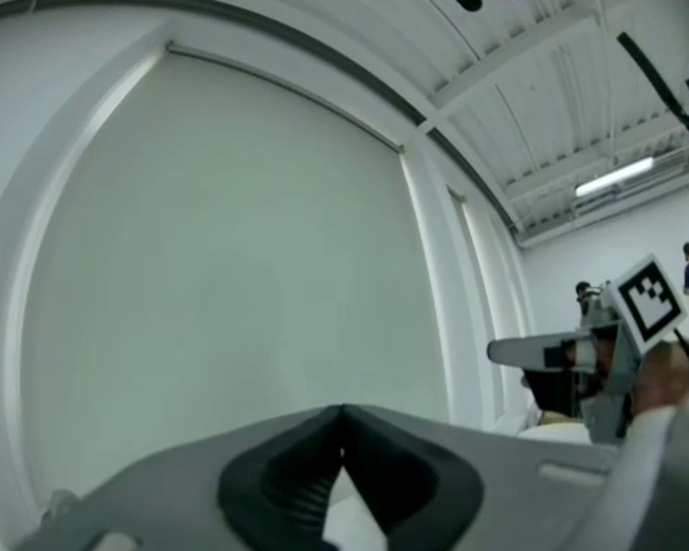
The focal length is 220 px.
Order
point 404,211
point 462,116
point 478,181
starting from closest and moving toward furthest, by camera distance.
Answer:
point 404,211 < point 462,116 < point 478,181

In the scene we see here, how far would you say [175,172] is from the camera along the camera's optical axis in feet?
1.625

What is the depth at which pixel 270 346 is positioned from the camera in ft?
1.631

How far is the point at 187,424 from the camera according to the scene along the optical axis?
317 mm

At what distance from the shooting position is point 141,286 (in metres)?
0.359

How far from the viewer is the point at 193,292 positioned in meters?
0.428

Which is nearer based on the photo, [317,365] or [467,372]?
[317,365]

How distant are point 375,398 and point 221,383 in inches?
18.60

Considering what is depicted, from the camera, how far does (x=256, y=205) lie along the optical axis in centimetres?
62.4

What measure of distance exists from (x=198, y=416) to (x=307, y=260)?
0.511 meters

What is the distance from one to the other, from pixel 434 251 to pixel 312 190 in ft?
2.254

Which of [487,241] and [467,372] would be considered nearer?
[467,372]

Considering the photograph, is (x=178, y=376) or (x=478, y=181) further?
(x=478, y=181)

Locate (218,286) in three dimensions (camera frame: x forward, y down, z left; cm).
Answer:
(47.3, 2.1, 30.2)

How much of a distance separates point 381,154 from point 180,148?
113.8 centimetres

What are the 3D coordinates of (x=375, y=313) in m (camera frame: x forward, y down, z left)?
(0.764, 0.135, -0.112)

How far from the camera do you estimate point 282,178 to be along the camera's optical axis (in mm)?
732

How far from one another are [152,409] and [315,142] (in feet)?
3.737

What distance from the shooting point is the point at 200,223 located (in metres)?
0.496

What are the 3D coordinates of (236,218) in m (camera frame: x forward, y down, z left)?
(0.566, -0.166, 0.303)

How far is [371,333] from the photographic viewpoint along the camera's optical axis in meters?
0.716

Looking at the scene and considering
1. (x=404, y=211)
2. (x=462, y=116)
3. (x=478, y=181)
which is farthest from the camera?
(x=478, y=181)

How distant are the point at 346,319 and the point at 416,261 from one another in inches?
22.20
